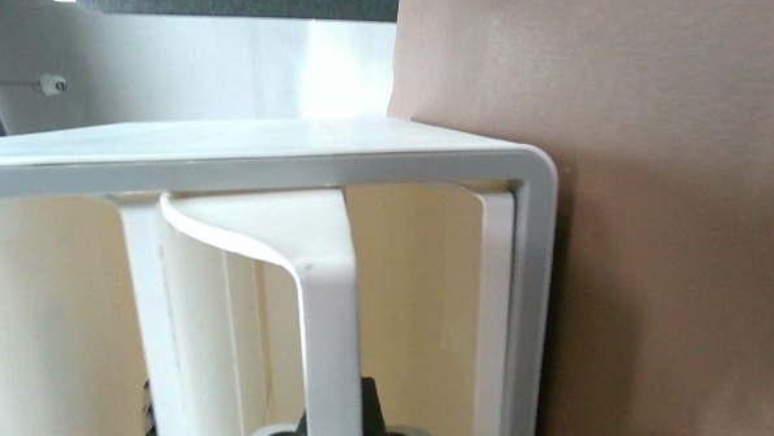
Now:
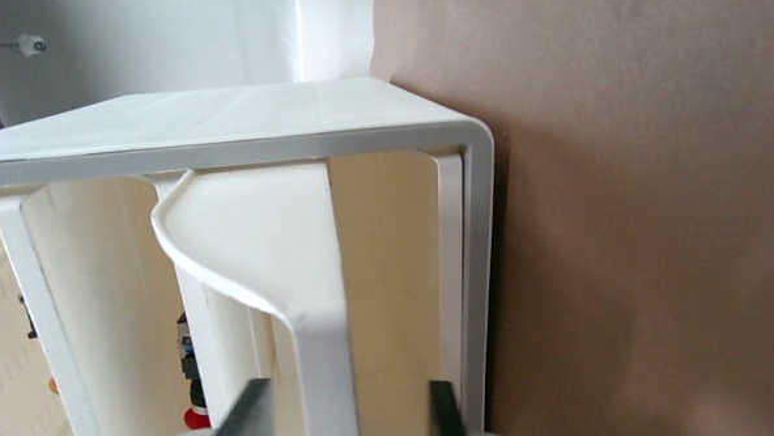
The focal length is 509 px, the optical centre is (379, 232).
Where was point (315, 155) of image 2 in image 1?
[330, 182]
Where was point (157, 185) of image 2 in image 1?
[124, 209]
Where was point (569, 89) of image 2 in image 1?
[685, 100]
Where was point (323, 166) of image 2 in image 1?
[339, 193]
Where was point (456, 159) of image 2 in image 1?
[507, 196]
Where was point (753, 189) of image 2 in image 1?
out of view
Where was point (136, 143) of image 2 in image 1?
[101, 154]
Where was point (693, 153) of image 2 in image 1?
out of view
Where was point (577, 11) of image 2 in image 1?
out of view
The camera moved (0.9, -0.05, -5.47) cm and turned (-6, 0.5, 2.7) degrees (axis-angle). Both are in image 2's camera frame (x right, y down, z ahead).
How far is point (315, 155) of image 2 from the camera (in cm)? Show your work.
In image 1: (330, 182)
Lens distortion: small
Corrected for the turn = (330, 182) rotated by (6, -0.5, -2.7) degrees = (321, 130)
Disparity in y = 130 - 155 = -25 px
Pixels from centre = 130 - 232 = -102 px
Depth = (focal length * move down - pixels from centre * move ahead) / disparity = (509 * (-0.05) - (-102) * (-5.47)) / (-25) = (-25.45 - 557.94) / (-25) = -583.39 / (-25) = 23.3 cm
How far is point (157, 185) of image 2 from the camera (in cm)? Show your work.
In image 1: (124, 209)
Lens distortion: small
Corrected for the turn = (124, 209) rotated by (6, -0.5, -2.7) degrees = (114, 167)
Disparity in x = 114 - 157 = -43 px
Pixels from centre = 114 - 379 = -265 px
Depth = (focal length * move right - pixels from centre * move ahead) / disparity = (509 * 0.9 - (-265) * (-5.47)) / (-43) = (458.1 - 1449.55) / (-43) = -991.45 / (-43) = 23.1 cm
